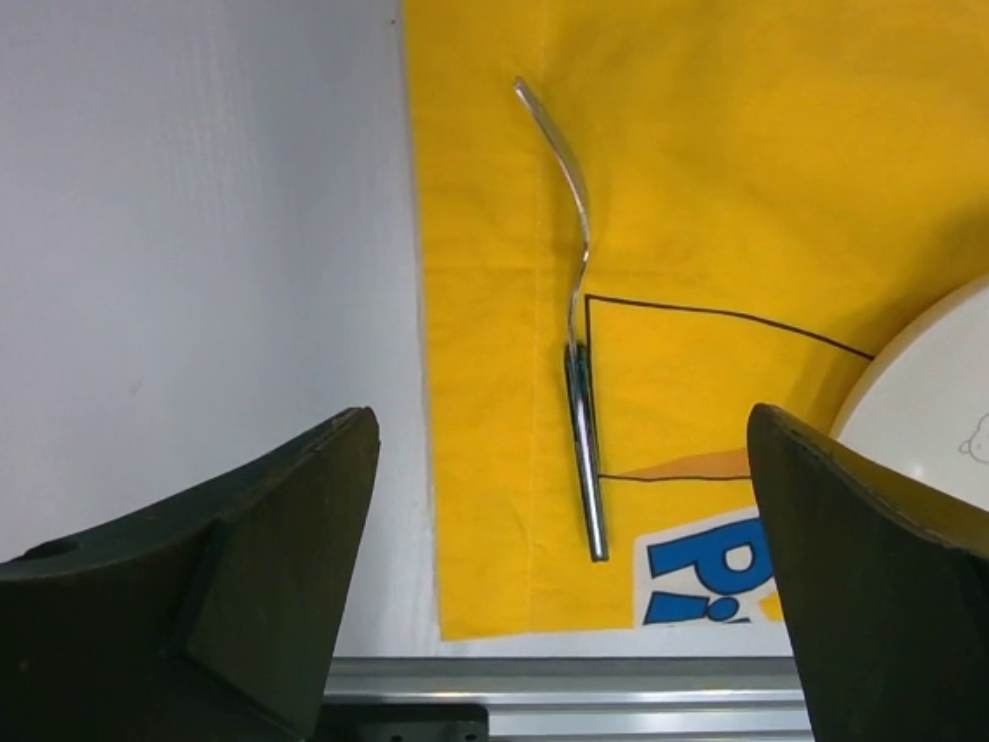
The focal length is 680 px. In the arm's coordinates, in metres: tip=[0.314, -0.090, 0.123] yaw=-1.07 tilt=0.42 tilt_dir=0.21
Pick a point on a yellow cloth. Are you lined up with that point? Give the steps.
Yellow cloth: at (827, 115)
Where the gripper would land: (526, 254)
Offset right in the picture ≈ 0.104 m
Offset up in the picture ≈ 0.046 m
Picture right, in the arm's axes = (cos(yaw), sin(yaw)) = (cos(-1.07), sin(-1.07)) = (0.480, -0.877)
Picture up, in the arm's axes = (-sin(yaw), cos(yaw)) = (0.877, 0.480)
Move = offset right * picture right + offset up * picture up = 0.104 * (0.480, -0.877) + 0.046 * (0.877, 0.480) = (0.090, -0.069) m
New position = tip + move = (0.314, -0.090) + (0.090, -0.069) = (0.404, -0.159) m
Length of the move = sqrt(0.090^2 + (-0.069)^2) = 0.113 m
Lined up (within 0.02 m)? 0.113 >= 0.02, so no
